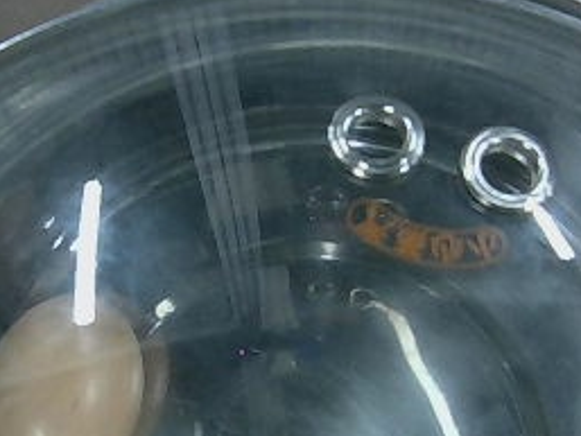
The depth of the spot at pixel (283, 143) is 9.7 inches.
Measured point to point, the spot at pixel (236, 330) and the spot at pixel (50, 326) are 2.1 inches apart.
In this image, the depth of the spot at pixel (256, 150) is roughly 9.7 inches.
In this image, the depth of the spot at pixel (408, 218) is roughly 10.6 inches.
